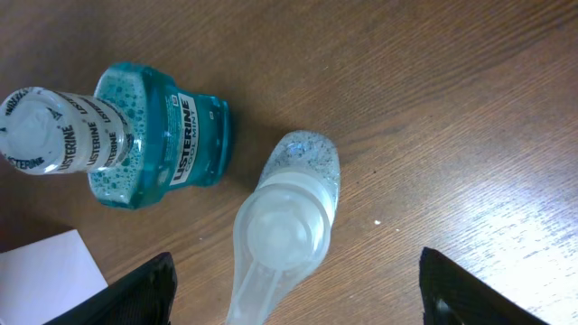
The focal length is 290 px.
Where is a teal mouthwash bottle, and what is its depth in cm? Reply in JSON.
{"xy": [141, 134], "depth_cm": 14.1}
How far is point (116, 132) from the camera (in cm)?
12.2
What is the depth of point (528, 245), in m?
0.250
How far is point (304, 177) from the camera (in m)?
0.120
